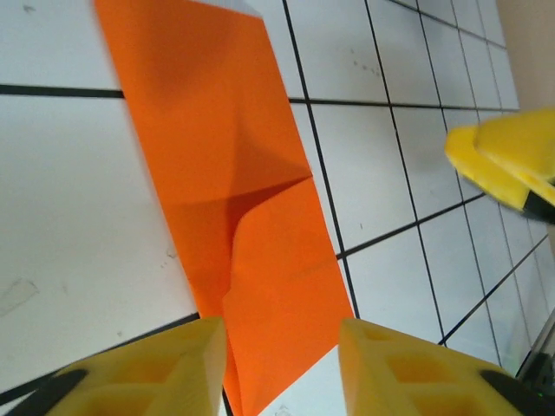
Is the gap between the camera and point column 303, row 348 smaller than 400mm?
yes
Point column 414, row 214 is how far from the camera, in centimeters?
about 28.2cm
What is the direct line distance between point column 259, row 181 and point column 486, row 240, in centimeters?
about 30.8cm
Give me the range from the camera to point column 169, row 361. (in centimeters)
about 7.1cm
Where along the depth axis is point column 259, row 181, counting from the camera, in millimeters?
about 183mm
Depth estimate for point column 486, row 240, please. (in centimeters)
about 37.1cm
